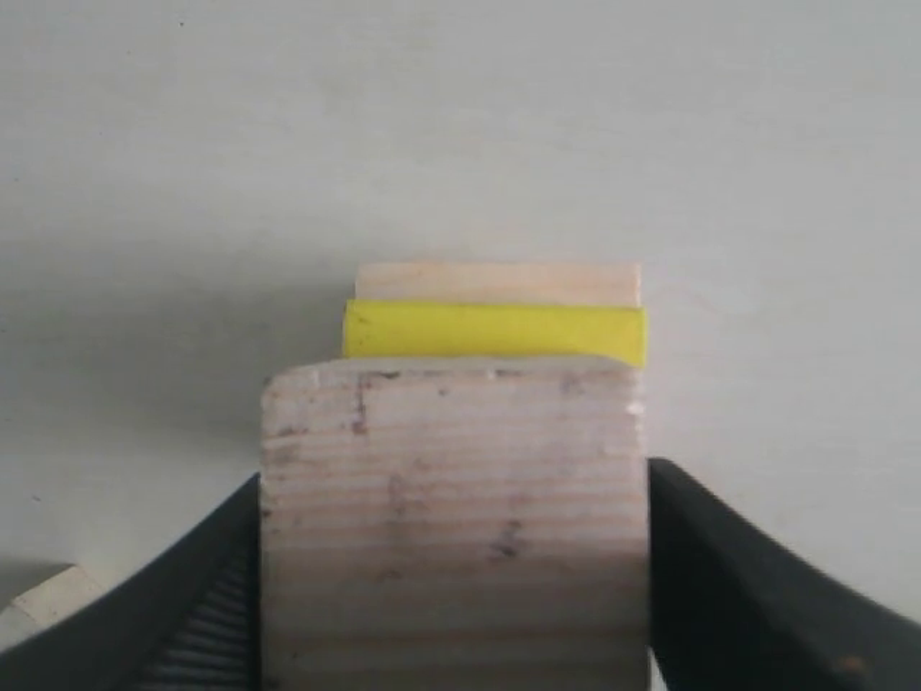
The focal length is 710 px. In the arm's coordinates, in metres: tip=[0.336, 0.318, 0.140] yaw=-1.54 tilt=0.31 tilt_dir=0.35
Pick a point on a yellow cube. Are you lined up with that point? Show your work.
Yellow cube: pixel (492, 328)
Where the gripper would land: (467, 516)
Gap right in the picture ≈ 0.003 m
Gap up in the picture ≈ 0.030 m
Picture right, in the arm's axes = (cos(yaw), sin(yaw)) = (cos(-1.54), sin(-1.54)) = (0.031, -1.000)
Picture up, in the arm's axes = (-sin(yaw), cos(yaw)) = (1.000, 0.031)
Move = gap right · picture right + gap up · picture up = 0.003 · (0.031, -1.000) + 0.030 · (1.000, 0.031) = (0.030, -0.002) m
Goal = tip + move = (0.336, 0.318) + (0.030, -0.002) = (0.366, 0.316) m
Length of the move = √(0.030² + (-0.002)²) = 0.030 m
Lined up (within 0.02 m)? 0.030 ≥ 0.02, so no
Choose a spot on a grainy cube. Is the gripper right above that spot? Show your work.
Grainy cube: pixel (454, 520)
Where the gripper would land: (467, 516)
Gap right in the picture ≈ 0.000 m
Gap up in the picture ≈ 0.009 m
Picture right, in the arm's axes = (cos(yaw), sin(yaw)) = (cos(-1.54), sin(-1.54)) = (0.031, -1.000)
Picture up, in the arm's axes = (-sin(yaw), cos(yaw)) = (1.000, 0.031)
Move = gap right · picture right + gap up · picture up = 0.000 · (0.031, -1.000) + 0.009 · (1.000, 0.031) = (0.009, 0.000) m
Goal = tip + move = (0.336, 0.318) + (0.009, 0.000) = (0.345, 0.318) m
Length of the move = √(0.009² + 0.000²) = 0.009 m
Lined up (within 0.02 m)? 0.009 < 0.02, so yes
